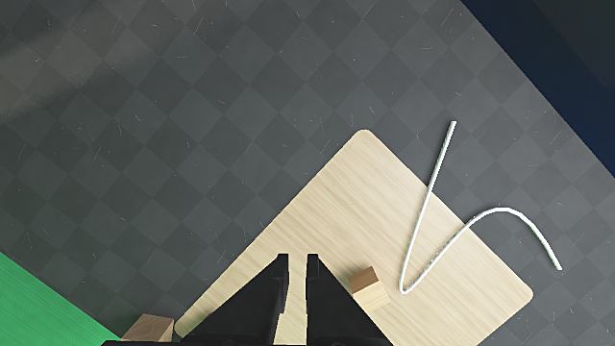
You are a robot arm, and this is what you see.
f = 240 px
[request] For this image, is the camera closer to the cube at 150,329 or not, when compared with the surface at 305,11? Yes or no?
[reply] No
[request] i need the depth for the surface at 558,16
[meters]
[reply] Roughly 0.382 m
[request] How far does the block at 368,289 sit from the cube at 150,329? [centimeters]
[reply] Roughly 31.4 cm
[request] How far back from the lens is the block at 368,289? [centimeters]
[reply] Roughly 31.7 cm
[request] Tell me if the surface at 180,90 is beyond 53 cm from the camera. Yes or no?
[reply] No
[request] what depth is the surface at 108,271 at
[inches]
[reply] Roughly 13.9 in
